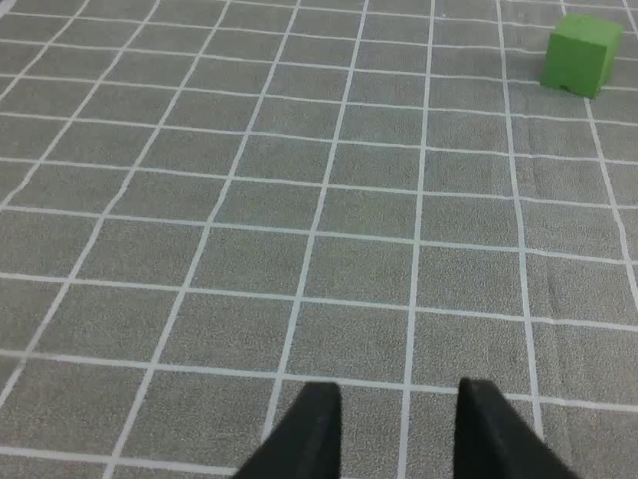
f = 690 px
[request] The point at (x=17, y=244) — depth?
A: 67.1 centimetres
B: 31.6 centimetres
[reply] B
[request] The point at (x=457, y=178) — depth?
A: 34.9 centimetres
B: 16.2 centimetres
C: 3.5 centimetres
D: 7.5 centimetres
[reply] A
[request] The point at (x=70, y=332) — depth?
A: 27.8 centimetres
B: 17.5 centimetres
C: 11.0 centimetres
D: 7.0 centimetres
[reply] A
[request] The point at (x=142, y=182) — depth?
A: 34.8 centimetres
B: 50.3 centimetres
[reply] A
[request] The point at (x=57, y=58) — depth?
A: 78.0 centimetres
B: 44.0 centimetres
[reply] B
